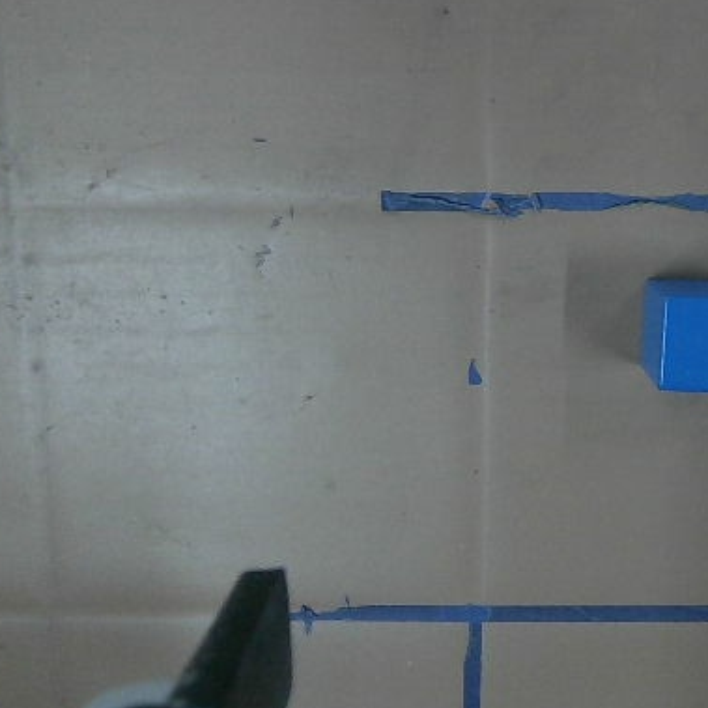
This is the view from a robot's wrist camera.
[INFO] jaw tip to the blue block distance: 27.9 cm
